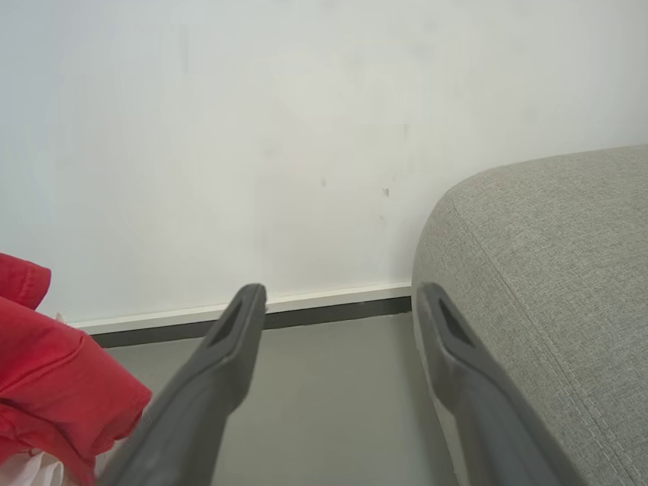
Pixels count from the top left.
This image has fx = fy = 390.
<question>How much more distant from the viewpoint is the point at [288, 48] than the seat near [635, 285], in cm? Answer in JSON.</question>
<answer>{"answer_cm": 27.0}</answer>
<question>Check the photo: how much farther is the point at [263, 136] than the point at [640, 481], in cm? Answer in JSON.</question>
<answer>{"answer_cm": 39.2}</answer>
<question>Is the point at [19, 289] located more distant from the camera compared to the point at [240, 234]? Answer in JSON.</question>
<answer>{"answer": false}</answer>
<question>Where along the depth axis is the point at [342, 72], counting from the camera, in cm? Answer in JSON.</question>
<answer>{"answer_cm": 50.2}</answer>
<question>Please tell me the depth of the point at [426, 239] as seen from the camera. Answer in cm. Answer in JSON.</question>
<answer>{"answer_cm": 43.7}</answer>
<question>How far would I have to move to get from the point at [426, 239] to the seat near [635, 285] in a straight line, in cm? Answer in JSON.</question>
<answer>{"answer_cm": 23.3}</answer>
